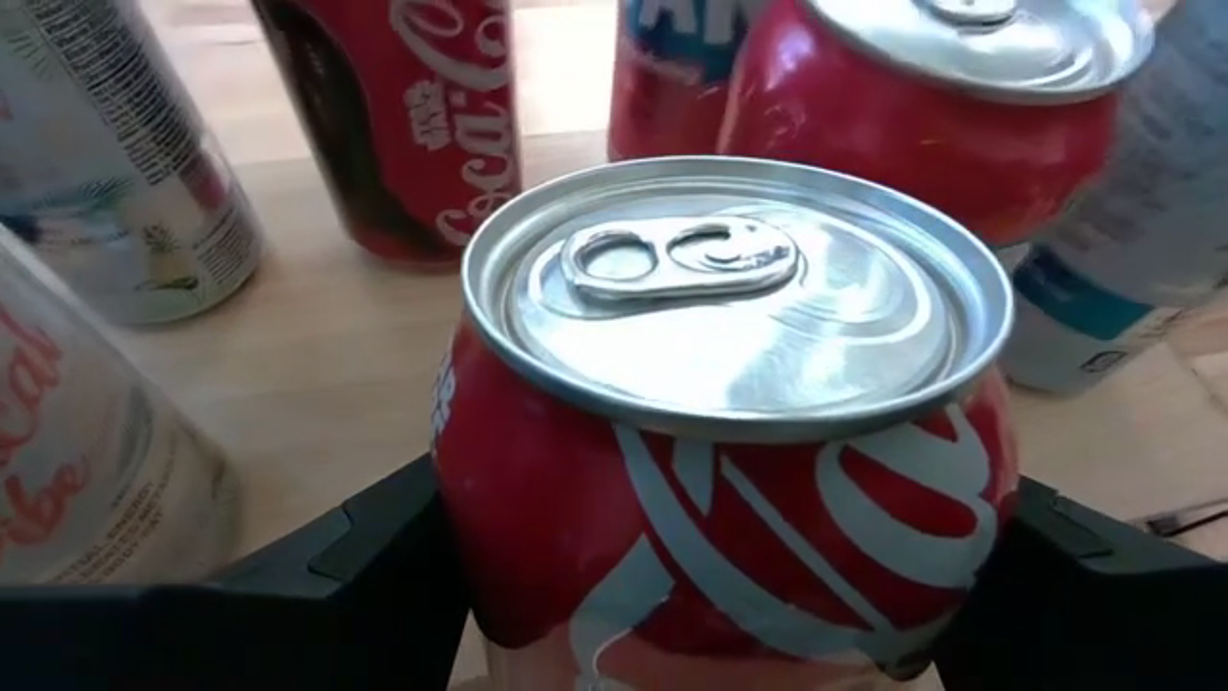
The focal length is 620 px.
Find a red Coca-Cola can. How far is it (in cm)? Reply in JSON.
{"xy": [722, 421], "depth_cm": 5.9}
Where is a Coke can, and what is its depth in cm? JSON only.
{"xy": [941, 96], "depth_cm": 9.4}
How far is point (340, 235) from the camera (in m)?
0.222
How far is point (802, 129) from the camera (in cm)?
10.5
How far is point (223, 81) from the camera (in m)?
0.334
